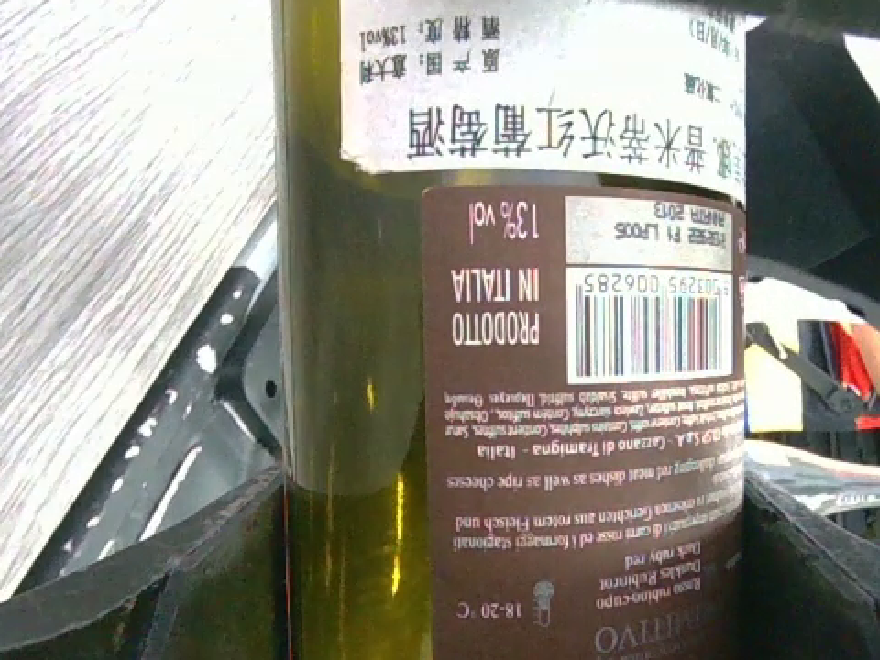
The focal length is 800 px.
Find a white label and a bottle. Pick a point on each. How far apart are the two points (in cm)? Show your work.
White label: at (510, 72), depth ≈ 9.3 cm
Bottle: at (516, 572), depth ≈ 9.6 cm
Difference across the image ≈ 6.0 cm
Depth difference = 9.6 - 9.3 = 0.3 cm
Straight-line distance = √(difference across the image² + depth difference²) = √(6.0² + 0.3²) = 6.0 cm
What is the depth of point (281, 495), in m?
0.129
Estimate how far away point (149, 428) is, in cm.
22.0
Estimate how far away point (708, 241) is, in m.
0.105
